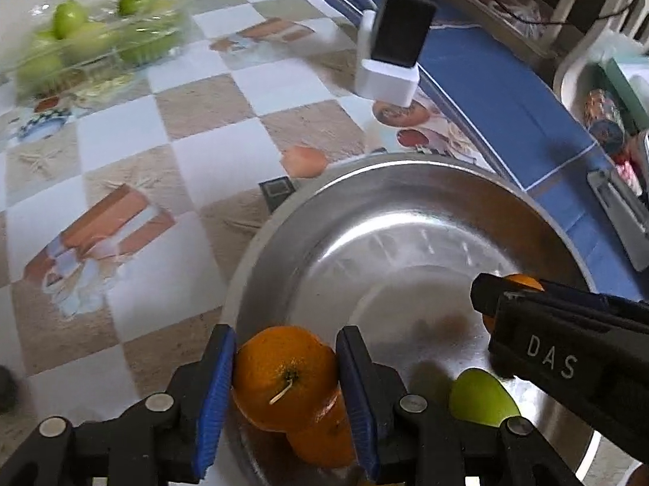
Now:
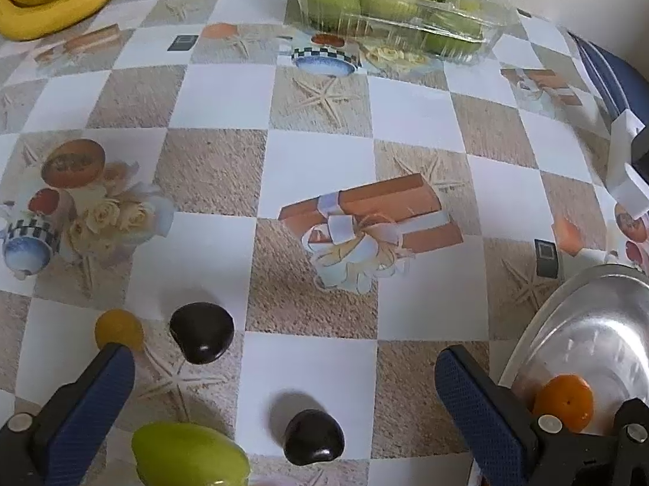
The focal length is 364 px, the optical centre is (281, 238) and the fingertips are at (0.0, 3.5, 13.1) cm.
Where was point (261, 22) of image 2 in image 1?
out of view
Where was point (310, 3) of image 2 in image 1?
[22, 81]
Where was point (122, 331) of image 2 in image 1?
out of view
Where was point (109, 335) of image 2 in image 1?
out of view
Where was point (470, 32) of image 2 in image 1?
[162, 29]
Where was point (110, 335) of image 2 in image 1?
out of view
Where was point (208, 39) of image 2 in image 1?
out of view
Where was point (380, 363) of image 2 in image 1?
[130, 363]
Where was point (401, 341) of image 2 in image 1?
[142, 336]
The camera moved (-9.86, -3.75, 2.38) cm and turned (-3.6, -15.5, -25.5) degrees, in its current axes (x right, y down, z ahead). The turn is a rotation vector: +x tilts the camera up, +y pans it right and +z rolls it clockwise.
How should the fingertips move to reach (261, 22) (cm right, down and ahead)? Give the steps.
Match in image 1: out of view, so can't triangulate
Estimated depth ≈ 27.1 cm
Right of the camera ≈ -1.7 cm
Down from the camera ≈ -18.6 cm
From the fingertips = (right, down, depth) - fingertips = (-1.7, -18.6, 27.1) - (0.0, 3.5, 13.1) = (-1.7, -22.1, 14.0) cm
Between the fingers? no
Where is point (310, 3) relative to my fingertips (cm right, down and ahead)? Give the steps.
Match in image 1: (22, 81)
Lens distortion: too large to triangulate
Estimated depth ≈ 24.0 cm
Right of the camera ≈ 2.2 cm
Down from the camera ≈ -18.4 cm
From the fingertips = (right, down, depth) - fingertips = (2.2, -18.4, 24.0) - (0.0, 3.5, 13.1) = (2.2, -21.9, 10.9) cm
Between the fingers? no
